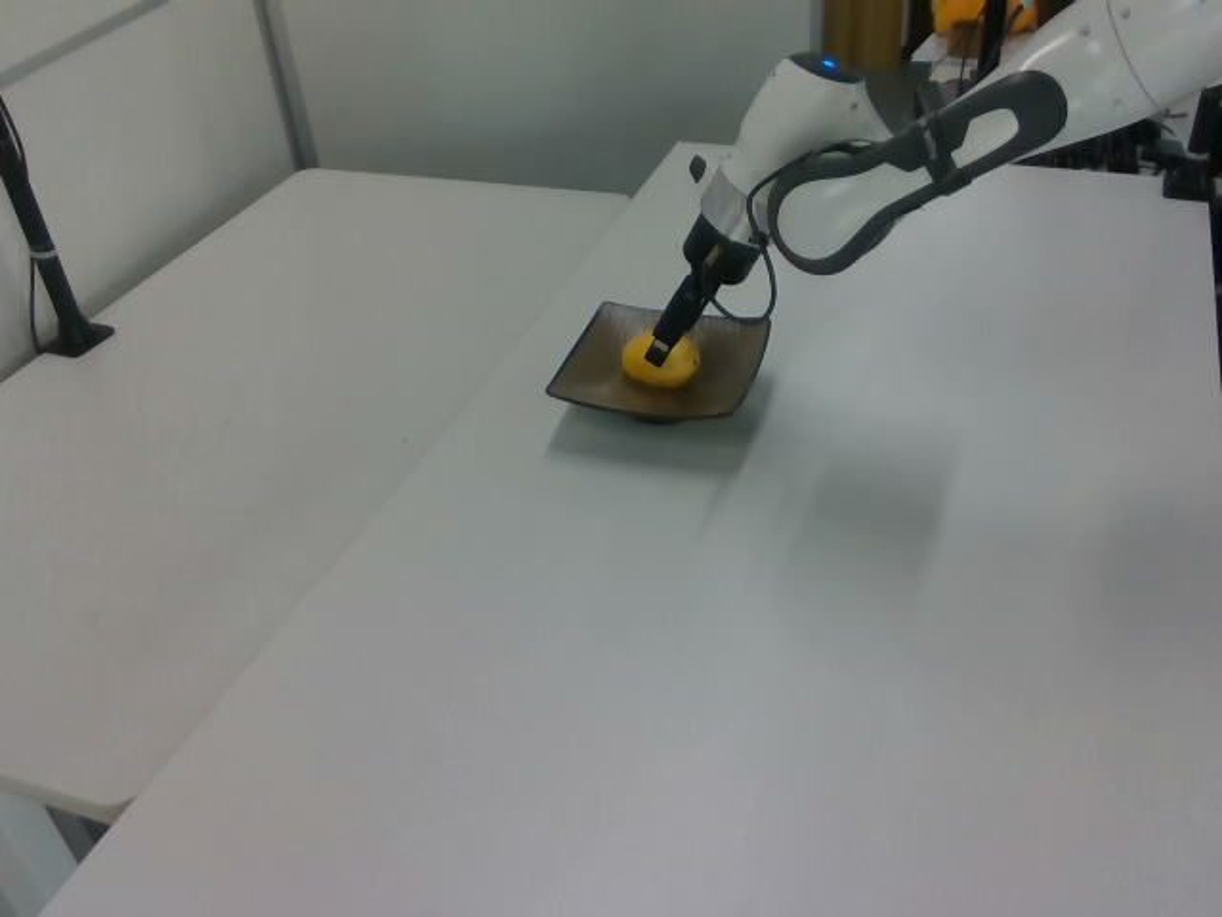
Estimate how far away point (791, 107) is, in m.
1.051
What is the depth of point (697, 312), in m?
1.208
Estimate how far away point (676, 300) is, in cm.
117.0
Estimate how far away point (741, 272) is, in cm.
117.9
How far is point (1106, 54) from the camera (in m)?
0.889
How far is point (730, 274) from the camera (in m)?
1.175
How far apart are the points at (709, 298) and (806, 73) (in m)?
0.257
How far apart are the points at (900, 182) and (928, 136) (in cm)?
4.2
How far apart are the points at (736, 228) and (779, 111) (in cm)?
12.2
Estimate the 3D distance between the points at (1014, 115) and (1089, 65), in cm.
6.4
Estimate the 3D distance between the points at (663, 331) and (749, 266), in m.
0.109
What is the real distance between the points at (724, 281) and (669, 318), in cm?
6.7
